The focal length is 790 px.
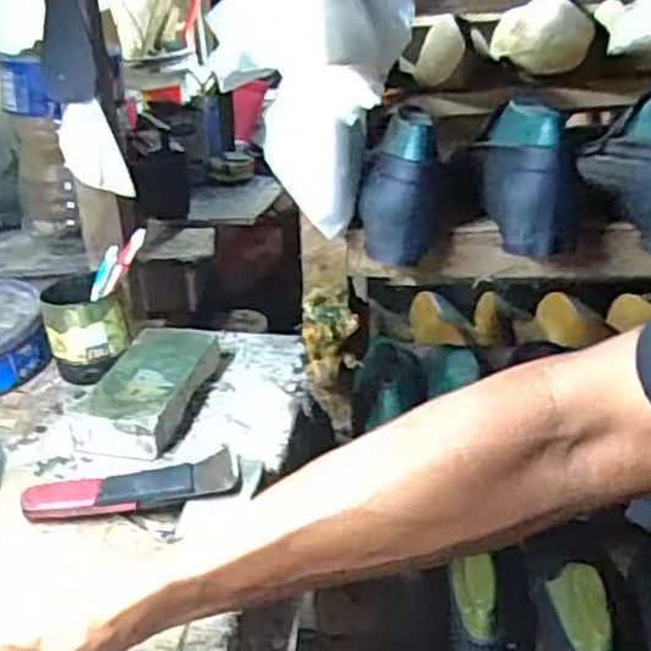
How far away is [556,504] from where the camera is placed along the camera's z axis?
0.394 metres

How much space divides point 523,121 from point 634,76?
37.1 centimetres

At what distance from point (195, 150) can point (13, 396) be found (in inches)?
26.85

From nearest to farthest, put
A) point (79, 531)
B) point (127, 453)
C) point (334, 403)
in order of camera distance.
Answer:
point (79, 531)
point (127, 453)
point (334, 403)

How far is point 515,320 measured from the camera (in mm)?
1351

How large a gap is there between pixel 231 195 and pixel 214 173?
6.3 cm

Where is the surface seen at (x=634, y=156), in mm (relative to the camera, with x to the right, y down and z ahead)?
(247, -137, 714)

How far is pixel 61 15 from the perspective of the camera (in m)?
0.826

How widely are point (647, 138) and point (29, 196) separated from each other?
2.613ft

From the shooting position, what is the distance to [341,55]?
646mm

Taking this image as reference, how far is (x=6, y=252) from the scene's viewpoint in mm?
1117

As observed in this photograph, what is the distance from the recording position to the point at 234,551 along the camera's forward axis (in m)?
0.413

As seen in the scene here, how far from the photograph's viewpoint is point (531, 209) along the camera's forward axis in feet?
2.212

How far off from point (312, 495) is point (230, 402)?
0.364m

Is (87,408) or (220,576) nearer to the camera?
(220,576)

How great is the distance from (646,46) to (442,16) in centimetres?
23.7

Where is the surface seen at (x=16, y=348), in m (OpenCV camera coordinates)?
(-0.327, 0.024, 0.794)

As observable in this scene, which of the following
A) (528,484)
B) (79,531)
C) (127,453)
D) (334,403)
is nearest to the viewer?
(528,484)

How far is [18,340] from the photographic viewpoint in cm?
80.1

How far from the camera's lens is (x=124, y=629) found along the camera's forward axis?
0.409 m

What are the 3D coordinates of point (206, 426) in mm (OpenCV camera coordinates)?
(-114, 96, 735)

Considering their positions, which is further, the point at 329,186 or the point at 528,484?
the point at 329,186

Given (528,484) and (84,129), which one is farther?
(84,129)
